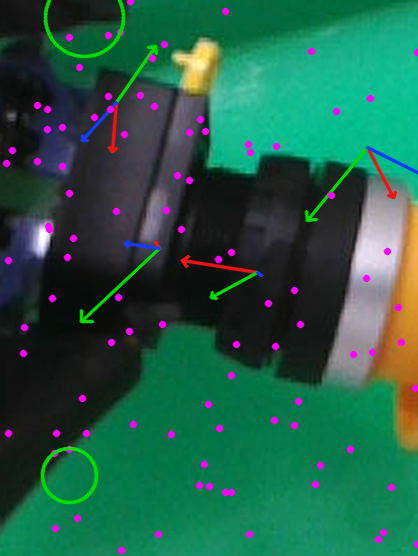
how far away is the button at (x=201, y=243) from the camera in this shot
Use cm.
11.6 cm
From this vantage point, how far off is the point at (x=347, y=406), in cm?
24.1 cm
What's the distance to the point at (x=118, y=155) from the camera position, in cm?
11.2 cm
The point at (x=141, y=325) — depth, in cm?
11.8 cm
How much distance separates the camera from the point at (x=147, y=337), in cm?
12.1 cm
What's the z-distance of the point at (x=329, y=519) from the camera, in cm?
24.5 cm
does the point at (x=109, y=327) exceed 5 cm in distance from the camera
yes
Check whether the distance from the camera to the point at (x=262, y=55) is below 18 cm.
no
